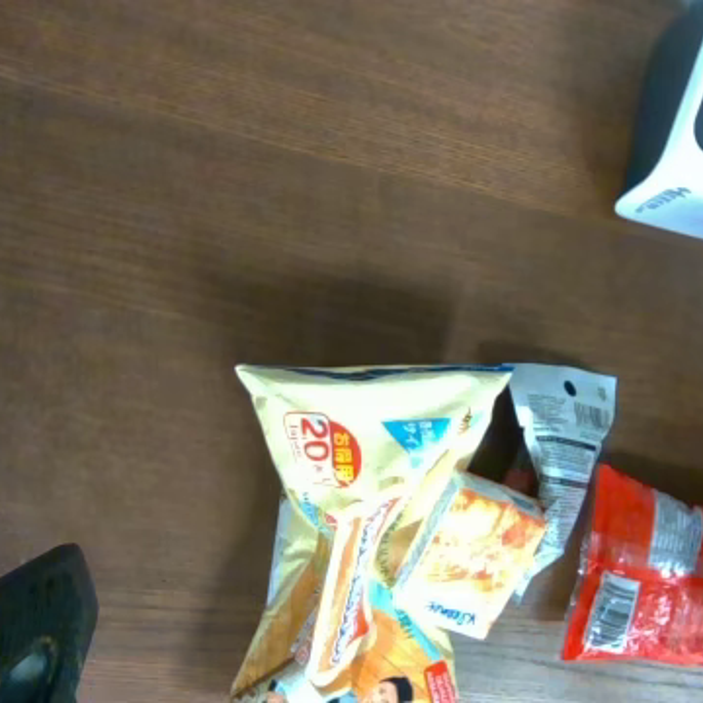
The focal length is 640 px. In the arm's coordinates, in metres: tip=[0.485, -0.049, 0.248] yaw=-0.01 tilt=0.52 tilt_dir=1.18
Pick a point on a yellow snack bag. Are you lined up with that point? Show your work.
Yellow snack bag: at (375, 428)
Going straight down, the gripper lands at: (319, 440)
Offset right in the picture: about 0.025 m
Offset up in the picture: about 0.005 m
Picture right, in the arm's axes = (cos(yaw), sin(yaw)) = (cos(-0.01), sin(-0.01)) = (1.000, -0.010)
Picture up, in the arm's axes = (-sin(yaw), cos(yaw)) = (0.010, 1.000)
Move = offset right * picture right + offset up * picture up = 0.025 * (1.000, -0.010) + 0.005 * (0.010, 1.000) = (0.025, 0.005) m
New position = tip + move = (0.485, -0.049) + (0.025, 0.005) = (0.510, -0.044) m
Distance to move = sqrt(0.025^2 + 0.005^2) = 0.025 m
Lined up (within 0.02 m)? 0.025 >= 0.02, so no
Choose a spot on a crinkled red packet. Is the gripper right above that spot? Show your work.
Crinkled red packet: at (653, 553)
Going straight down, the gripper lands at: (319, 440)
Offset right in the picture: about 0.185 m
Offset up in the picture: about -0.068 m
Picture right, in the arm's axes = (cos(yaw), sin(yaw)) = (cos(-0.01), sin(-0.01)) = (1.000, -0.010)
Picture up, in the arm's axes = (-sin(yaw), cos(yaw)) = (0.010, 1.000)
Move = offset right * picture right + offset up * picture up = 0.185 * (1.000, -0.010) + (-0.068) * (0.010, 1.000) = (0.184, -0.070) m
New position = tip + move = (0.485, -0.049) + (0.184, -0.070) = (0.669, -0.119) m
Distance to move = sqrt(0.184^2 + (-0.070)^2) = 0.197 m
Lined up (within 0.02 m)? 0.197 >= 0.02, so no
